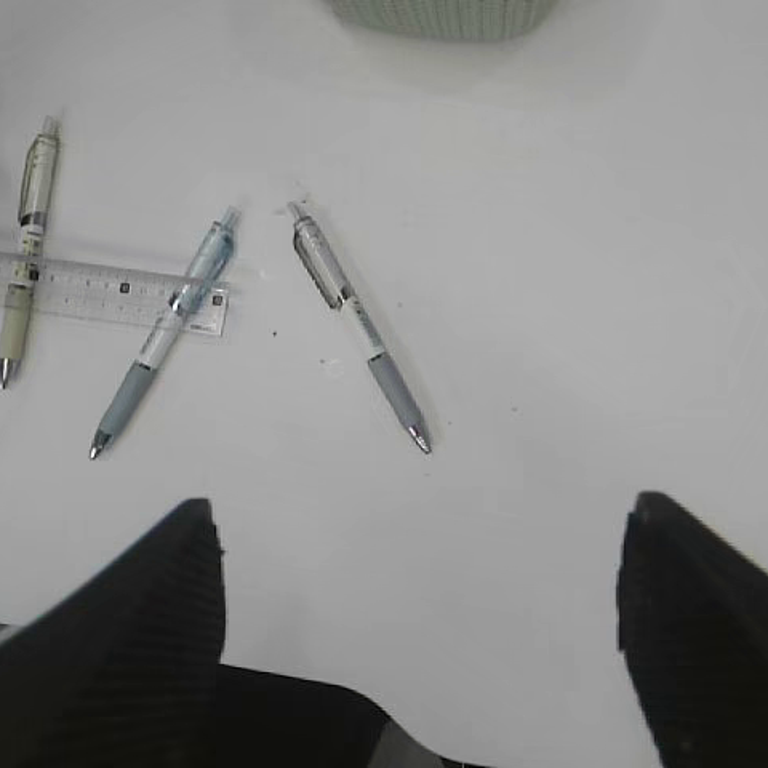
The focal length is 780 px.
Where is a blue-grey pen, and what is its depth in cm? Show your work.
Pixel: (312, 247)
Opposite edges: (288, 204), (426, 453)
Size in pixels = sqrt((426 - 288)^2 + (453 - 204)^2) = 285 px
Physical size ≈ 15.1 cm
Depth = focal length * physical size / size in pixels = 780 * 15.1 / 285 = 41.3 cm
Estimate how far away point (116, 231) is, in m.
0.429
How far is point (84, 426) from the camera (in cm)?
41.9
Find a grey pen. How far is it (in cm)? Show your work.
Pixel: (42, 159)
Opposite edges: (5, 387), (48, 116)
Size in pixels = sqrt((48 - 5)^2 + (387 - 116)^2) = 274 px
Physical size ≈ 15.0 cm
Depth = focal length * physical size / size in pixels = 780 * 15.0 / 274 = 42.7 cm
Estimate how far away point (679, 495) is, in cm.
38.5
